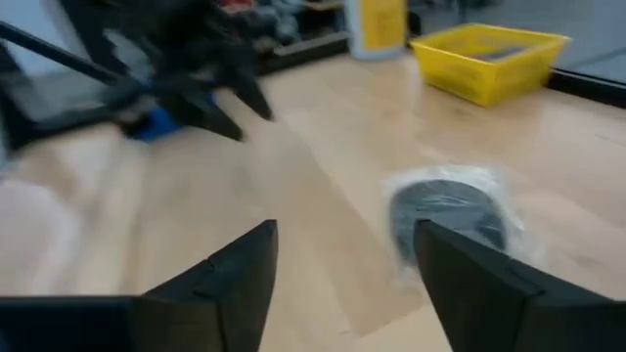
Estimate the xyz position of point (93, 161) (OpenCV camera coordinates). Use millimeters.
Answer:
(-352, -26, 507)

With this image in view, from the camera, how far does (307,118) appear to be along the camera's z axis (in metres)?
0.491

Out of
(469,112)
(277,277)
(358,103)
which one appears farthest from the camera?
(358,103)

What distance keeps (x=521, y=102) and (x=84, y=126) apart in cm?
76.3

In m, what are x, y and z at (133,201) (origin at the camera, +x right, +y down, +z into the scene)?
(-0.214, 0.028, 0.377)

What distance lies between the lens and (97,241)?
12.80 inches

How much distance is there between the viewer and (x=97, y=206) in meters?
0.383

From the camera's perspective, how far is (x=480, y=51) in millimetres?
485

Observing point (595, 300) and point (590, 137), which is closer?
point (595, 300)

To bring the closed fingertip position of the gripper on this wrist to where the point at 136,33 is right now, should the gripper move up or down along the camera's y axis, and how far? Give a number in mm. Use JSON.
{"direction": "up", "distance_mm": 144}

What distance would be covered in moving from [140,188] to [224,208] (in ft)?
0.482

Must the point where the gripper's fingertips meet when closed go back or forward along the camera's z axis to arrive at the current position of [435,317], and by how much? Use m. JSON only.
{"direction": "forward", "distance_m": 0.086}

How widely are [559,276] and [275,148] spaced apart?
1.073ft

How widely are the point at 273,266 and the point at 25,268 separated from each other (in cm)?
34.6

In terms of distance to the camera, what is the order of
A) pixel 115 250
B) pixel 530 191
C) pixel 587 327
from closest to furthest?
1. pixel 587 327
2. pixel 530 191
3. pixel 115 250

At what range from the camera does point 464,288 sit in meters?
0.077

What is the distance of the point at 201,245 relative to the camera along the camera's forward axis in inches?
11.44

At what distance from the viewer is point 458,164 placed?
1.066 ft

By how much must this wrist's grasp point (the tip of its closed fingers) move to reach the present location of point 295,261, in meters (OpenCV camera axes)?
(-0.025, 0.048, 0.146)

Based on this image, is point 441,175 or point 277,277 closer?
point 277,277

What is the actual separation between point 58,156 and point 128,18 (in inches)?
16.41

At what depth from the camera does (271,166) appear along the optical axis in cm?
38.9

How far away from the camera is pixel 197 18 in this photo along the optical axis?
0.270 m

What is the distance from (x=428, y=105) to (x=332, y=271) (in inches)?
12.45

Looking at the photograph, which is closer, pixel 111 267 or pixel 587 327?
pixel 587 327

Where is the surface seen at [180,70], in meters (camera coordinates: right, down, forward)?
(-0.121, -0.097, 0.289)

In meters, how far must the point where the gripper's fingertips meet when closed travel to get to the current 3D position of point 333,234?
0.167
